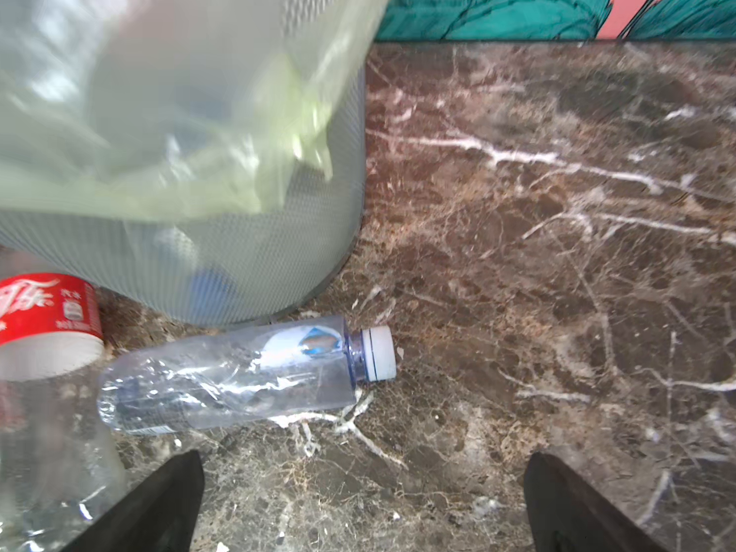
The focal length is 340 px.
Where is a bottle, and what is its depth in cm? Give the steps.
Position in the image: (260, 372)
Edges: (98, 398), (394, 351)
Apparent size = √((394 - 98)² + (398 - 351)²) = 300 px
Physical size ≈ 18.0 cm
Depth = focal length · physical size / apparent size = 340 · 18.0 / 300 = 20.4 cm
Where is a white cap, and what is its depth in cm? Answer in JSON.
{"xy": [376, 337], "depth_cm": 20.9}
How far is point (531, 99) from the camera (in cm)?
33.0
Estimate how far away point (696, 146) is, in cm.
29.7
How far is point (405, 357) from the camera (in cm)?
24.7
